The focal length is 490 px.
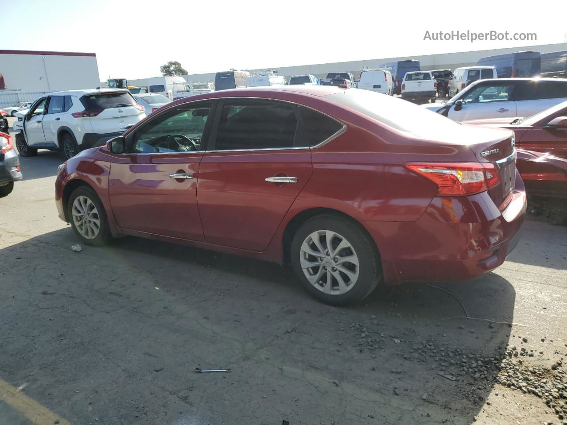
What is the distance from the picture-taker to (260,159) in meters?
4.12

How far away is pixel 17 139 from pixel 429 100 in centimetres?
2467

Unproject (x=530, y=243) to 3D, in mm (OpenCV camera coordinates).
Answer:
(2726, 340, 5449)

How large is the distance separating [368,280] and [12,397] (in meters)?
2.47

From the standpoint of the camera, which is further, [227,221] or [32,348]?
[227,221]

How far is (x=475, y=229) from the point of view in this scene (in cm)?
338

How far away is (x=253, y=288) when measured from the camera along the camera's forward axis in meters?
4.46

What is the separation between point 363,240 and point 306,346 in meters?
0.88

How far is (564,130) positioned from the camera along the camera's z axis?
612 cm

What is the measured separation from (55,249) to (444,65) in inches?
2279

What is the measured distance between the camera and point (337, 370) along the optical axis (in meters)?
3.14

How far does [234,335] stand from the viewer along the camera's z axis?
3.62 metres

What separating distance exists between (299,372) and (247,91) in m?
2.48

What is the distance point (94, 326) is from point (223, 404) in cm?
149

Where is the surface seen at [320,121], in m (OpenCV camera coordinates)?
(0.30, -0.72, 3.91)

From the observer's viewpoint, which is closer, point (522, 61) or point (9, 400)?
point (9, 400)

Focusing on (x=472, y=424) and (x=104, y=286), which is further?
(x=104, y=286)

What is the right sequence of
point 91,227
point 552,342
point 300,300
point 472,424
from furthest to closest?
point 91,227 → point 300,300 → point 552,342 → point 472,424

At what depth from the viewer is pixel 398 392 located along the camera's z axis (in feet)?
9.52

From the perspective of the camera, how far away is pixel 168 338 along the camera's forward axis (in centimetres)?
360

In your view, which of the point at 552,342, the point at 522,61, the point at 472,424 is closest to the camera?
the point at 472,424

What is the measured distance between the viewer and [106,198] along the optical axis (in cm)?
530

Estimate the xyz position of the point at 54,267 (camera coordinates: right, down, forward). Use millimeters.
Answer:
(-2364, 565, 5102)
